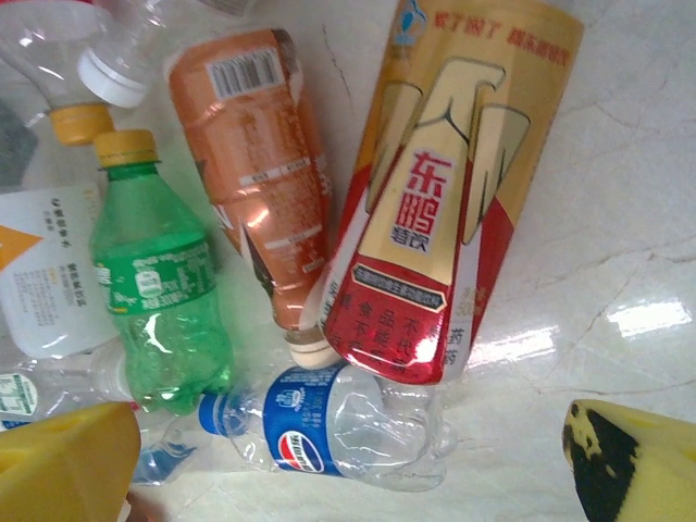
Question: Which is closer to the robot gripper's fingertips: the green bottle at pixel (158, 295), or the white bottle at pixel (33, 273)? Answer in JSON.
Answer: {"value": "green bottle"}

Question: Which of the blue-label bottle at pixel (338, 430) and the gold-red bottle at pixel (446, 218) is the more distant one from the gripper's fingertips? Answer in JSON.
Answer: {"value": "blue-label bottle"}

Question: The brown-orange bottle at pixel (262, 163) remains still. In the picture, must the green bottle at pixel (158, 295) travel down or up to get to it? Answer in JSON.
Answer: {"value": "up"}

